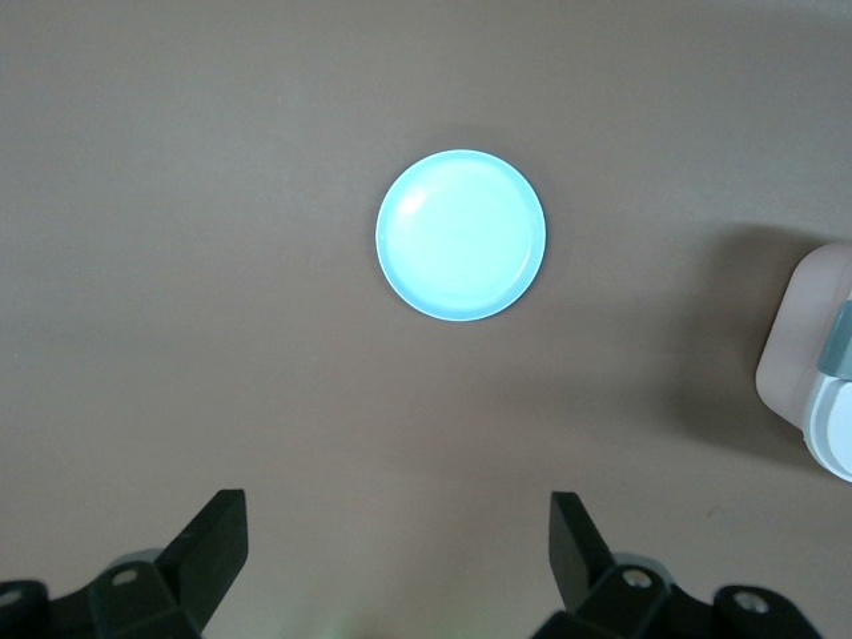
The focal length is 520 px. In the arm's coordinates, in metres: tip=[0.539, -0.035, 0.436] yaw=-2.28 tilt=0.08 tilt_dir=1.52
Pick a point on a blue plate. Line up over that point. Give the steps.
Blue plate: pixel (459, 226)
Spot straight below the gripper: (445, 326)
Offset right in the image: about 0.018 m
Offset up in the image: about 0.114 m
Image right, in the arm's axes = (cos(yaw), sin(yaw)) = (cos(-2.28), sin(-2.28)) = (-0.651, -0.759)
Image up, in the arm's axes = (-sin(yaw), cos(yaw)) = (0.759, -0.651)
Move = offset right * image right + offset up * image up = 0.018 * (-0.651, -0.759) + 0.114 * (0.759, -0.651) = (0.075, -0.088) m
Target = tip + move = (0.539, -0.035) + (0.075, -0.088) = (0.614, -0.123) m
Length of the move = sqrt(0.075^2 + (-0.088)^2) = 0.116 m
Already lined up (within 0.02 m)? 0.116 >= 0.02, so no
